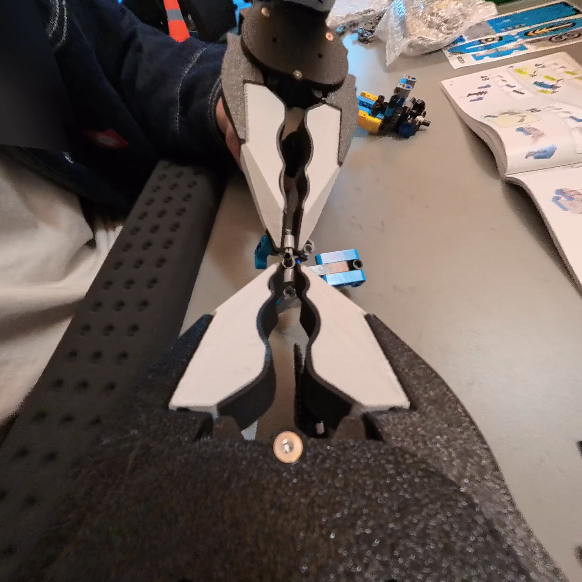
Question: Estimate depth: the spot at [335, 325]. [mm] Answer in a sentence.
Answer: The range from the camera to the spot at [335, 325] is 90mm.

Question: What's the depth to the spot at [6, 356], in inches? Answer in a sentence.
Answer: The camera is separated from the spot at [6, 356] by 7.8in.

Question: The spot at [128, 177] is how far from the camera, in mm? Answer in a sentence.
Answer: The distance between the lens and the spot at [128, 177] is 322mm.

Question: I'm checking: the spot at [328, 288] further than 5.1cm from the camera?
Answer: yes

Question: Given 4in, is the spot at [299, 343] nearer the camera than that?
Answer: no

